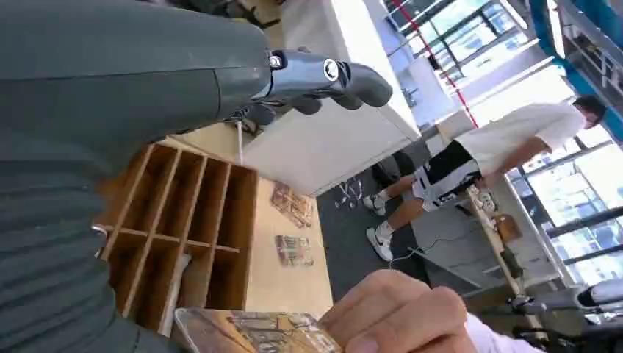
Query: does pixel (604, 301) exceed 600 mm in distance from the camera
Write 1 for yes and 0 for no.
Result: 1
